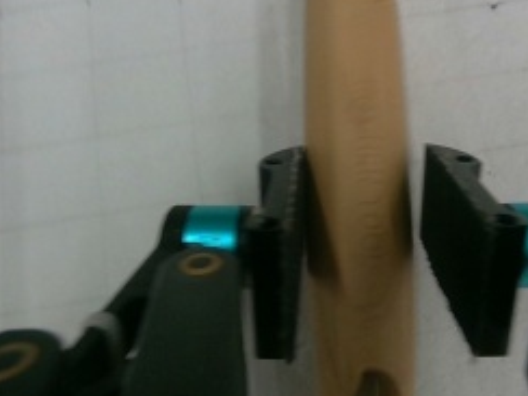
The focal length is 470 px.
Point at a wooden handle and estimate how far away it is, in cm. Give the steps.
Location: (355, 102)
Endpoints: (315, 183), (406, 180)
Span in pixels = √((406 − 315)² + (183 − 180)²) = 91 px
Real span ≈ 1.7 cm
Depth = focal length × real span / span in pixels = 470 × 1.7 / 91 = 8.8 cm
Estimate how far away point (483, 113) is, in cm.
11.9
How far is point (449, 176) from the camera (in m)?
0.080
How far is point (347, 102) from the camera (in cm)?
9.0
